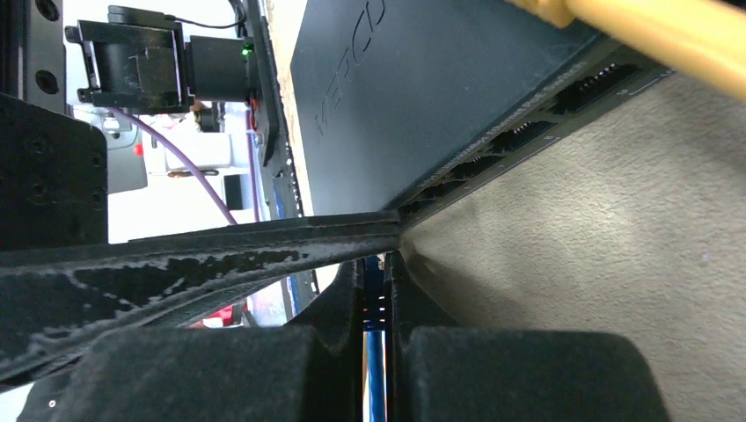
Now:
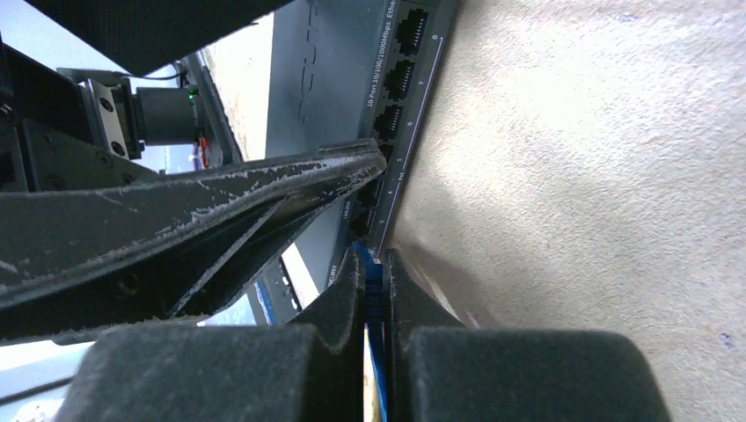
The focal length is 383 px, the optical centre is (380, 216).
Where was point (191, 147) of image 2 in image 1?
[243, 104]
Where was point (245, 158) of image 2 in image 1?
[291, 139]
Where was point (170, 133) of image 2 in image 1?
[220, 90]
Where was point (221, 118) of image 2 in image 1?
[273, 83]
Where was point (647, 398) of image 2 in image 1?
on the gripper
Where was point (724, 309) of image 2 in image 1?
out of view
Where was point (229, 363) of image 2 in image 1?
on the gripper
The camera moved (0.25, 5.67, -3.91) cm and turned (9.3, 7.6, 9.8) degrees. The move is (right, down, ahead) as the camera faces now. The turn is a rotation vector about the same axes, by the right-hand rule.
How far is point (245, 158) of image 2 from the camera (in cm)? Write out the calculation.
In image 1: (291, 139)
Lens distortion: small
Corrected for the turn = (291, 139) rotated by (-9.3, -7.6, -9.8) degrees = (231, 221)
Parallax in y = 221 - 158 = 63 px
Pixels from centre = 221 - 216 = 5 px
Depth = (focal length · move down - pixels from centre · move ahead) / parallax = (383 · 5.67 - 5 · (-3.91)) / 63 = (2171.61 - (-19.55)) / 63 = 2191.16 / 63 = 34.8 cm
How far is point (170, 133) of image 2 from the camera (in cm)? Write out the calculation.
In image 1: (220, 90)
Lens distortion: small
Corrected for the turn = (220, 90) rotated by (-9.3, -7.6, -9.8) degrees = (148, 183)
Parallax in y = 183 - 133 = 50 px
Pixels from centre = 183 - 216 = -33 px
Depth = (focal length · move down - pixels from centre · move ahead) / parallax = (383 · 5.67 - (-33) · (-3.91)) / 50 = (2171.61 - 129.03) / 50 = 2042.58 / 50 = 40.9 cm
